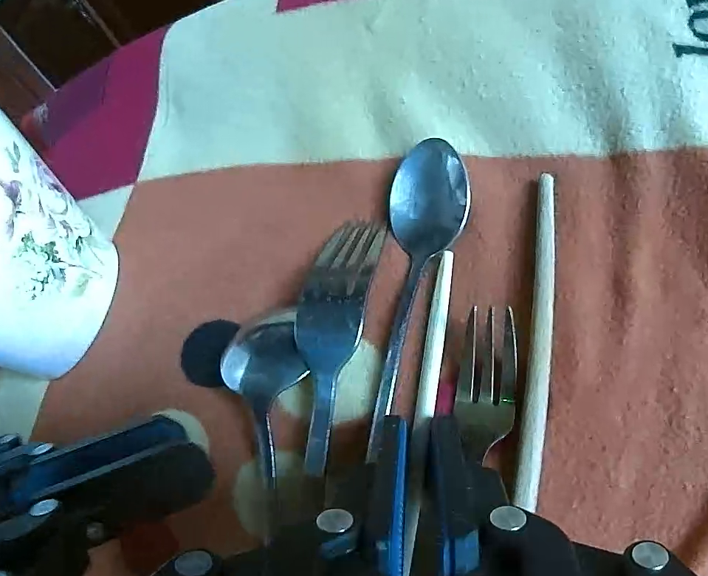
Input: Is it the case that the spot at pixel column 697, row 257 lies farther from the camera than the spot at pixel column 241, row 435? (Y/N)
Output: N
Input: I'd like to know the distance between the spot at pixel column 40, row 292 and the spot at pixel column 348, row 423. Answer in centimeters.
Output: 15.3 centimetres
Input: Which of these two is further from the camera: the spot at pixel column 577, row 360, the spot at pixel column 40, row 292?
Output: the spot at pixel column 40, row 292
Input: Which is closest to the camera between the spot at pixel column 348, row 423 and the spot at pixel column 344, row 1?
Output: the spot at pixel column 348, row 423
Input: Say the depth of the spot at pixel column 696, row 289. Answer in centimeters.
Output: 10.8 centimetres
